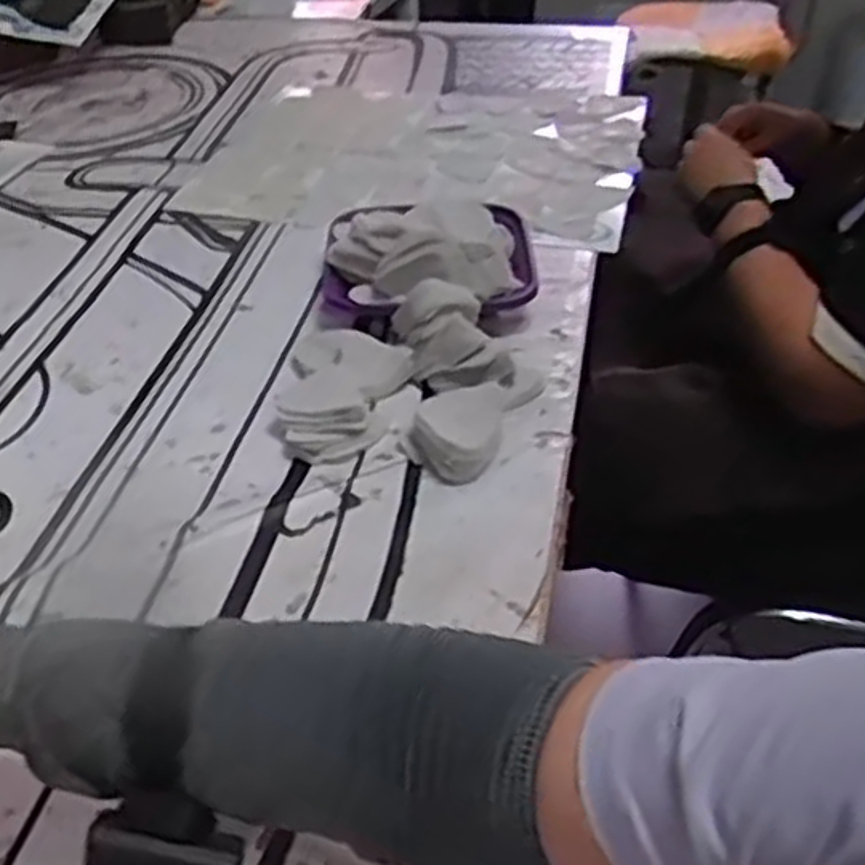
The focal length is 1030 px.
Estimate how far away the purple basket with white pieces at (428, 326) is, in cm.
79.9
